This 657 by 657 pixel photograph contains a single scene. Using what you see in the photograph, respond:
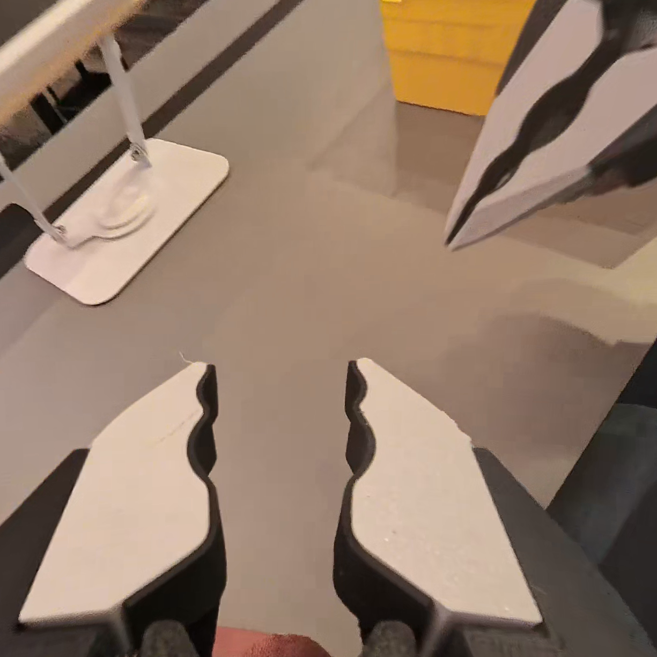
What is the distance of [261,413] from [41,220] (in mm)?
319

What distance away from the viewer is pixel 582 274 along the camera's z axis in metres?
0.343

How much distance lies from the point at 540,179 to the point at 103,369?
35.1cm

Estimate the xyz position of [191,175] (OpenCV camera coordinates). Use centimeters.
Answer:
(-15.9, -16.6, 51.1)

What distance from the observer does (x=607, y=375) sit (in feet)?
0.965

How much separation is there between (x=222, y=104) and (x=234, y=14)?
9.08 inches

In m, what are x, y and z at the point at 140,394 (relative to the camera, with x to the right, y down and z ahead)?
(-0.162, 0.058, 0.349)

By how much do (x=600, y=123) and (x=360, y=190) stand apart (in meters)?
0.257

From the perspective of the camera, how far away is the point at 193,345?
14.58 inches

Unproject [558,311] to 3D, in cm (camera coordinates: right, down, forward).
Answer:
(15.7, -0.6, 32.7)

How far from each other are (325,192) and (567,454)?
313 mm

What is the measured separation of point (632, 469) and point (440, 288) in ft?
0.582

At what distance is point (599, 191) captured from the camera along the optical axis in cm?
23.8

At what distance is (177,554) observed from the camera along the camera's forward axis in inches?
2.43

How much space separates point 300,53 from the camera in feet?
2.019

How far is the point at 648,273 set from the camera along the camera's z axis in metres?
0.333

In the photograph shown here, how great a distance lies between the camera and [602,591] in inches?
2.48

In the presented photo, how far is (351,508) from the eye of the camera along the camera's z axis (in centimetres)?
7.4
